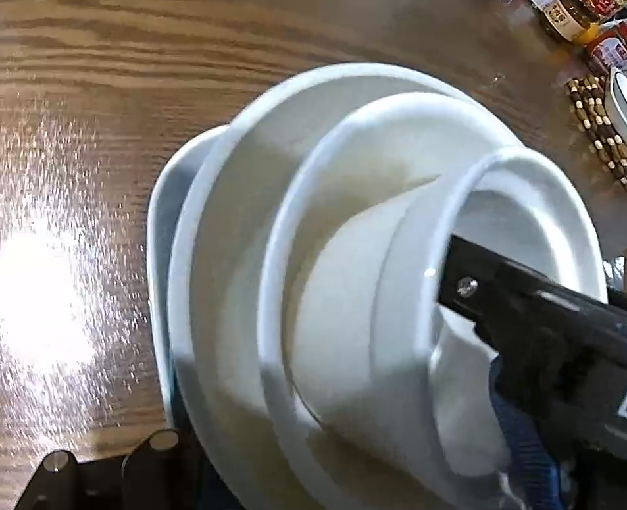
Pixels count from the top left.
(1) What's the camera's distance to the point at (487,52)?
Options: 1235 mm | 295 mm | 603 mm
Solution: 295 mm
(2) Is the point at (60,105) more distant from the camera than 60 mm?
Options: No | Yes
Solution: Yes
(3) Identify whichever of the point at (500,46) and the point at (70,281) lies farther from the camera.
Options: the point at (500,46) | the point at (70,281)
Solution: the point at (500,46)
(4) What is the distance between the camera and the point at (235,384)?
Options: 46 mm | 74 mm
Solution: 74 mm
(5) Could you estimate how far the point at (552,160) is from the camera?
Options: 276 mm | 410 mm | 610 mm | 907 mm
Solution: 276 mm
